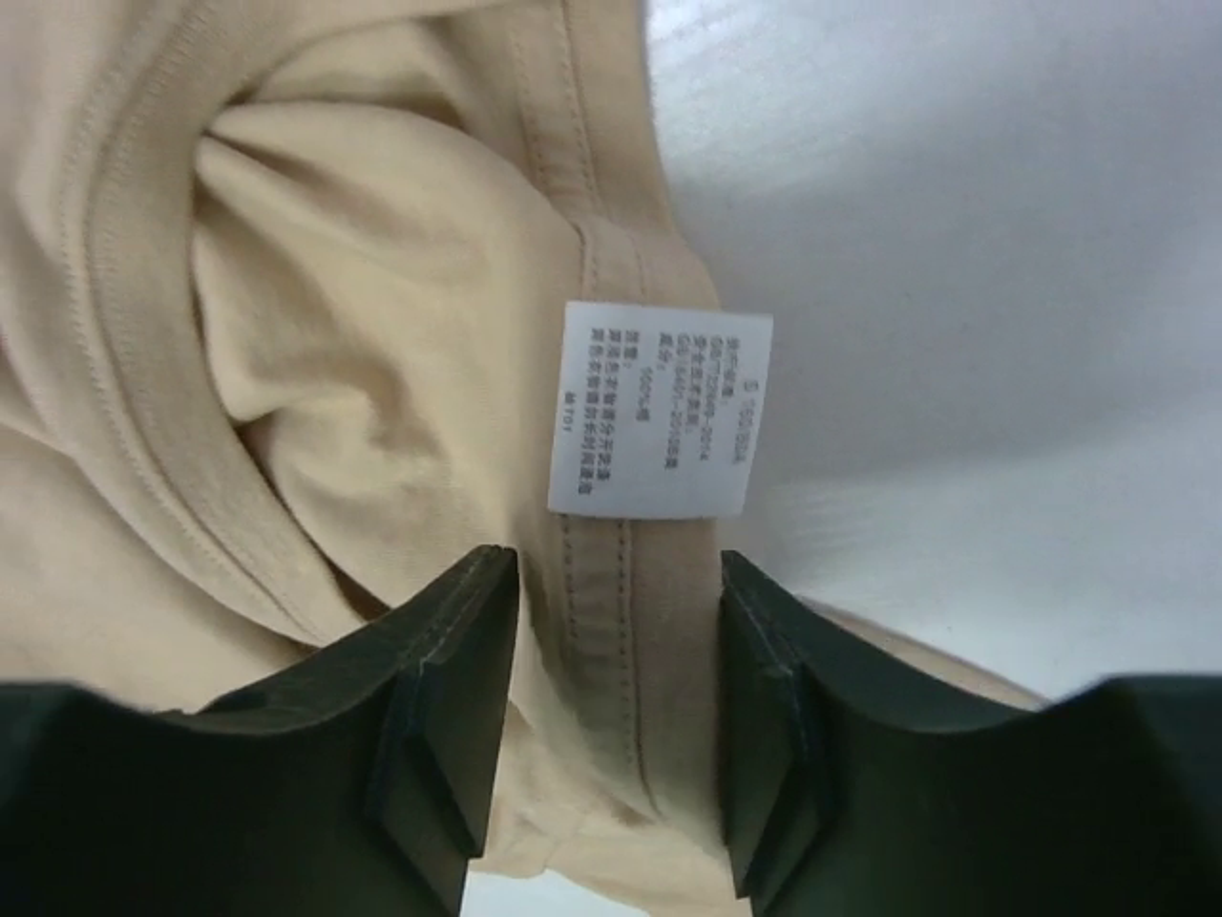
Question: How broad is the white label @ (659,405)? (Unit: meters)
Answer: 0.032 m

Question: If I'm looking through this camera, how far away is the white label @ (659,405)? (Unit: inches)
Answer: Roughly 4.5 in from the viewpoint.

